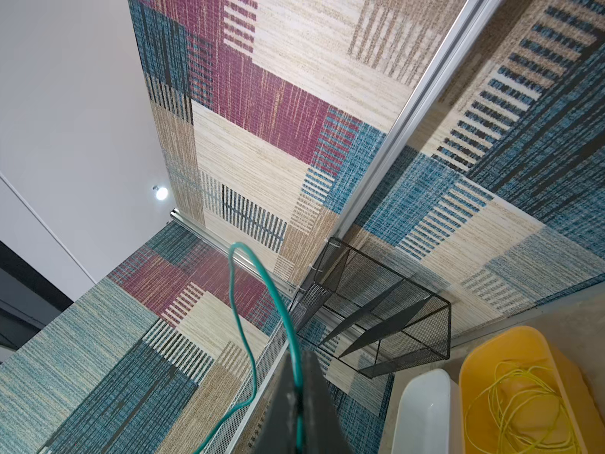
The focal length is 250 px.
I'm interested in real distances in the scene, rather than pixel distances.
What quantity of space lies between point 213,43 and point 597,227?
681 millimetres

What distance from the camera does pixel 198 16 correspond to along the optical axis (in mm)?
441

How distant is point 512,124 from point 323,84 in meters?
0.283

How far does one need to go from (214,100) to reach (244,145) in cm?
10.4

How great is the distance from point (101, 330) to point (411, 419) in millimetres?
838

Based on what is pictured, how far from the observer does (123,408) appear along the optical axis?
0.653 metres

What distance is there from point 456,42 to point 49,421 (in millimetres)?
1048

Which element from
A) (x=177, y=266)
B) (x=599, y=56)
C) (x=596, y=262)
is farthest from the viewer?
(x=177, y=266)

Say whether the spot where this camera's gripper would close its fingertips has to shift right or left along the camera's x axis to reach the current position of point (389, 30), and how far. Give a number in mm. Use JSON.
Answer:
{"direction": "right", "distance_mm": 120}

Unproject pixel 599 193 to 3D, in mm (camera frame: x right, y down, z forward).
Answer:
(410, -43, 355)

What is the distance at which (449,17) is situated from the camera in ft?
1.031

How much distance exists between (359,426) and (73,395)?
0.775m

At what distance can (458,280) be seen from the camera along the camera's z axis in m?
0.560

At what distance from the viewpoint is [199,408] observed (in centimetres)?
69.7

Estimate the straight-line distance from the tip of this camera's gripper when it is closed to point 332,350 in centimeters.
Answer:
85.7

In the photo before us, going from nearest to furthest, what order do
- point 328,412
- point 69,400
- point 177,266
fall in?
point 328,412 < point 69,400 < point 177,266

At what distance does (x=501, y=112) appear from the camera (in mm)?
353

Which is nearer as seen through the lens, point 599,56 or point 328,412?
point 328,412

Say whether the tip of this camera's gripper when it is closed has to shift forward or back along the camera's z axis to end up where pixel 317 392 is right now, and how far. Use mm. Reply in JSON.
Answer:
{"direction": "back", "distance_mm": 22}

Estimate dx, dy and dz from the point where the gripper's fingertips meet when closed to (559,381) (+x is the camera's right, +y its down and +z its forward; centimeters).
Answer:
(31.3, 12.5, 21.8)

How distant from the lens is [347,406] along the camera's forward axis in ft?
2.606

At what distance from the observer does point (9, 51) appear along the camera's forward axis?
52.3cm

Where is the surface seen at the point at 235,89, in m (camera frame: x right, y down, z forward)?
(-0.133, -0.257, 0.505)

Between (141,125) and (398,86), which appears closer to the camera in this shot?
(398,86)

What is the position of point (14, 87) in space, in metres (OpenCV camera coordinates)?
(-0.657, -0.297, 0.571)

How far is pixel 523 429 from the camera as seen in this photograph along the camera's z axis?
386 mm

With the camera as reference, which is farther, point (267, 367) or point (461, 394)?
point (267, 367)
